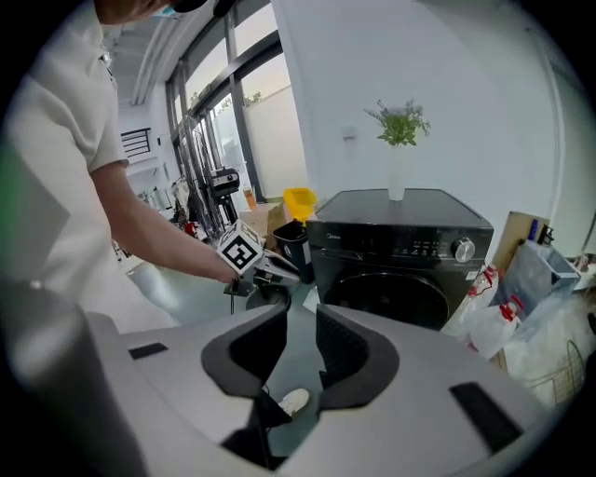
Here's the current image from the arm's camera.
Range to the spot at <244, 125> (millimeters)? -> Roughly 1463 mm from the viewpoint.
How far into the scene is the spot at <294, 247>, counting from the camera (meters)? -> About 1.139 m.
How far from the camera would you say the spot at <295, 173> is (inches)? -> Estimated at 58.5 in.
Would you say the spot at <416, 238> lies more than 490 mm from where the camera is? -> Nope
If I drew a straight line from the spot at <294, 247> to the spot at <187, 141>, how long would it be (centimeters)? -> I'd say 292.6 cm.
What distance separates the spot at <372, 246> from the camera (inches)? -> It's 15.2 in away.
